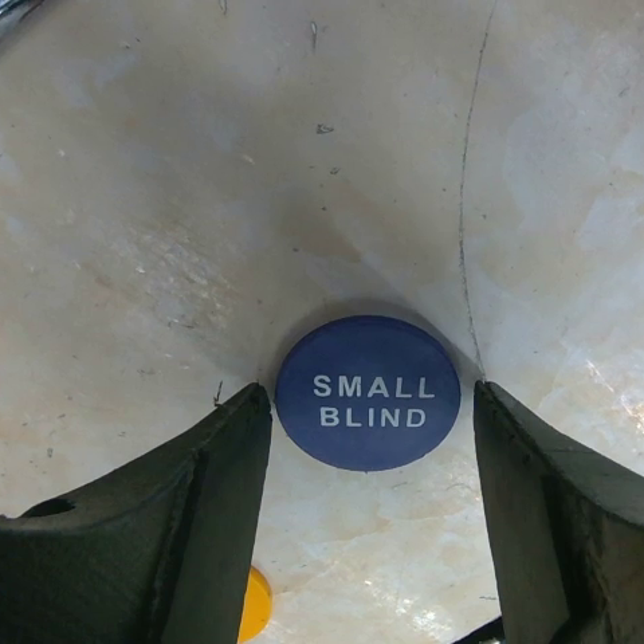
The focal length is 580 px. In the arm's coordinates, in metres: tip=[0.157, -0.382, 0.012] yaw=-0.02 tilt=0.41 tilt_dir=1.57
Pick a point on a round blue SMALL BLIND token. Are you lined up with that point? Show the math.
Round blue SMALL BLIND token: pixel (366, 395)
Going straight down, the gripper lands at: (370, 397)
Error right in the picture ≈ -0.001 m
Error up in the picture ≈ 0.005 m
Picture right, in the arm's axes = (cos(yaw), sin(yaw)) = (cos(-0.02), sin(-0.02)) = (1.000, -0.020)
Picture up, in the arm's axes = (-sin(yaw), cos(yaw)) = (0.020, 1.000)
Move = error right × picture right + error up × picture up = -0.001 × (1.000, -0.020) + 0.005 × (0.020, 1.000) = (-0.001, 0.005) m
Target = tip + move = (0.157, -0.382) + (-0.001, 0.005) = (0.156, -0.377) m
Length of the move = √((-0.001)² + 0.005²) = 0.005 m
Lined up (within 0.02 m)? 0.005 < 0.02, so yes
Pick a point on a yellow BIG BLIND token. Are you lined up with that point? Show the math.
Yellow BIG BLIND token: pixel (259, 603)
Going straight down, the gripper lands at: (370, 397)
Error right in the picture ≈ -0.036 m
Error up in the picture ≈ -0.084 m
Picture right, in the arm's axes = (cos(yaw), sin(yaw)) = (cos(-0.02), sin(-0.02)) = (1.000, -0.020)
Picture up, in the arm's axes = (-sin(yaw), cos(yaw)) = (0.020, 1.000)
Move = error right × picture right + error up × picture up = -0.036 × (1.000, -0.020) + (-0.084) × (0.020, 1.000) = (-0.038, -0.083) m
Target = tip + move = (0.157, -0.382) + (-0.038, -0.083) = (0.119, -0.465) m
Length of the move = √((-0.038)² + (-0.083)²) = 0.091 m
Lined up (within 0.02 m)? 0.091 ≥ 0.02, so no
